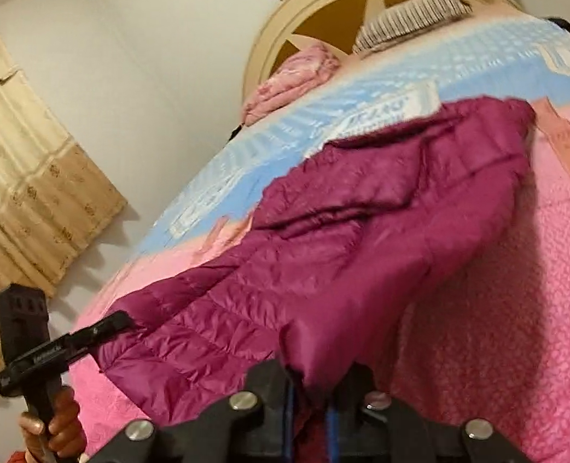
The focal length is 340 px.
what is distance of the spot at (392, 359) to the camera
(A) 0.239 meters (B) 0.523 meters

A

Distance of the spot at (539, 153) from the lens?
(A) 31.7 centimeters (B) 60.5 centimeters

A

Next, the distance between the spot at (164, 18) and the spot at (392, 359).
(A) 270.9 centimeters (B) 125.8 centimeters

A

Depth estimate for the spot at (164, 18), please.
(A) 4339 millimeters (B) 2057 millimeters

B

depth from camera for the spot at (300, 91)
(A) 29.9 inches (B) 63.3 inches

B

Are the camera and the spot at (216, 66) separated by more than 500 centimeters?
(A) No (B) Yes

A

